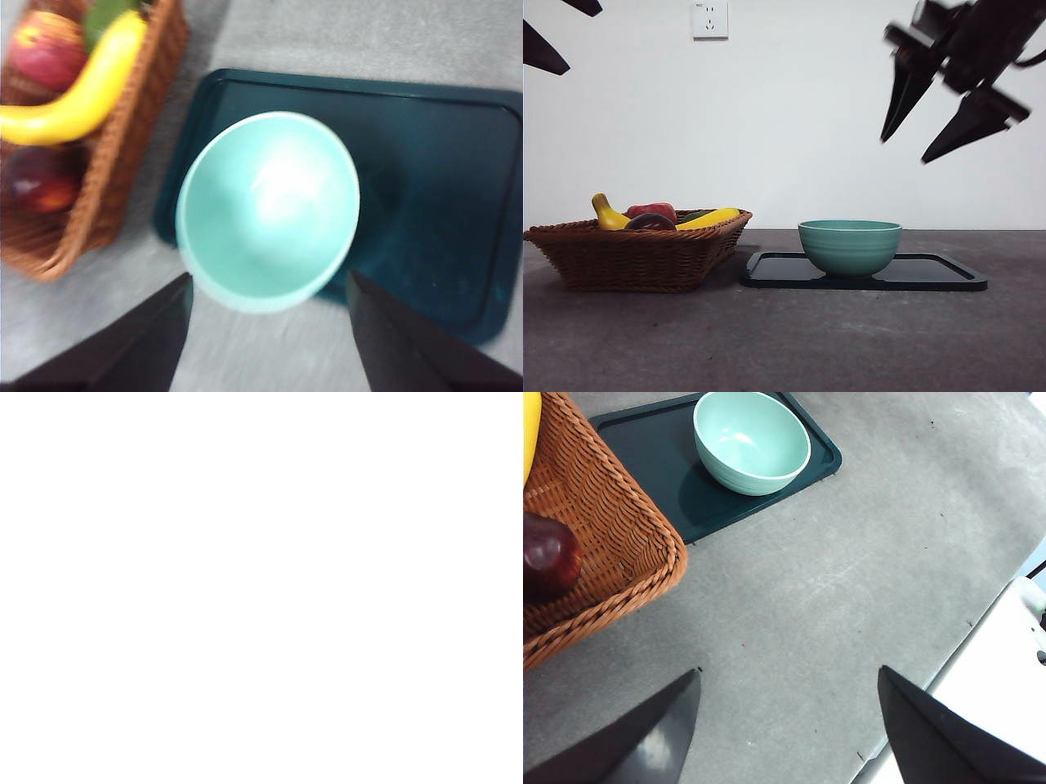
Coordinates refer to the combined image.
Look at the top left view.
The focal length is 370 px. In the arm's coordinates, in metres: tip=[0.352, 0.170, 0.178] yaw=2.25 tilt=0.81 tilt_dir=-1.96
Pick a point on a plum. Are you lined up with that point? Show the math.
Plum: at (37, 180)
Spot straight below the gripper: (363, 301)
Error right in the image: about -0.247 m
Error up in the image: about 0.094 m
Image right, in the arm's axes = (cos(yaw), sin(yaw)) = (cos(2.25), sin(2.25)) = (-0.628, 0.778)
Image up, in the arm's axes = (-sin(yaw), cos(yaw)) = (-0.778, -0.628)
Move = error right * image right + error up * image up = -0.247 * (-0.628, 0.778) + 0.094 * (-0.778, -0.628) = (0.082, -0.251) m
New position = tip + move = (0.352, 0.170) + (0.082, -0.251) = (0.434, -0.081) m
Distance to move = sqrt(0.082^2 + (-0.251)^2) = 0.264 m
Lined up (within 0.02 m)? 0.264 >= 0.02, so no
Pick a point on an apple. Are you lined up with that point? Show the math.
Apple: at (48, 51)
Spot straight below the gripper: (363, 301)
Error right in the image: about -0.248 m
Error up in the image: about 0.215 m
Image right, in the arm's axes = (cos(yaw), sin(yaw)) = (cos(2.25), sin(2.25)) = (-0.628, 0.778)
Image up, in the arm's axes = (-sin(yaw), cos(yaw)) = (-0.778, -0.628)
Move = error right * image right + error up * image up = -0.248 * (-0.628, 0.778) + 0.215 * (-0.778, -0.628) = (-0.012, -0.328) m
New position = tip + move = (0.352, 0.170) + (-0.012, -0.328) = (0.340, -0.158) m
Distance to move = sqrt((-0.012)^2 + (-0.328)^2) = 0.328 m
Lined up (within 0.02 m)? 0.328 >= 0.02, so no
